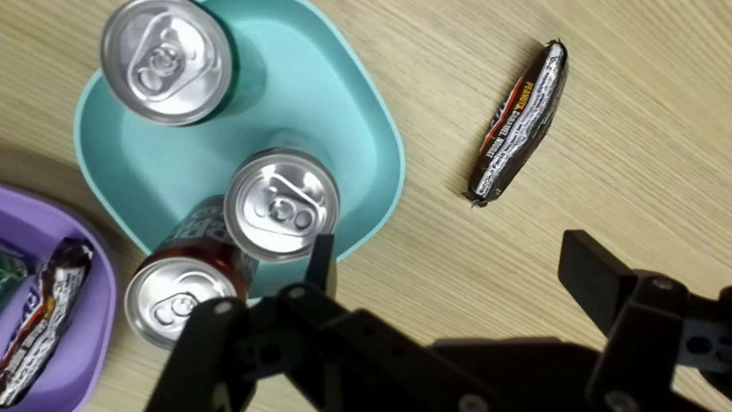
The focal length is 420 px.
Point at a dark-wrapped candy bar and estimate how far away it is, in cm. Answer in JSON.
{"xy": [518, 123], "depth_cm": 29.0}
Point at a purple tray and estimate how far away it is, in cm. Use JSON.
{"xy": [75, 367], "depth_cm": 30.8}
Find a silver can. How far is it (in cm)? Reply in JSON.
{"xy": [280, 206], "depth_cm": 19.7}
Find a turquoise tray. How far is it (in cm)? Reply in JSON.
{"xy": [297, 68], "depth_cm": 28.3}
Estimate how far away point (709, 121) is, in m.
0.33
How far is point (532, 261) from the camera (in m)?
0.35
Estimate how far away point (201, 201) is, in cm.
29.8
